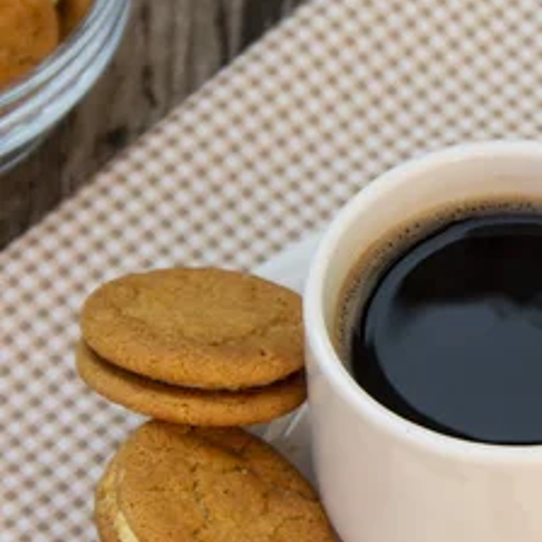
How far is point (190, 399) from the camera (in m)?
0.830
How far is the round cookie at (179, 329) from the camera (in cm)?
84.2
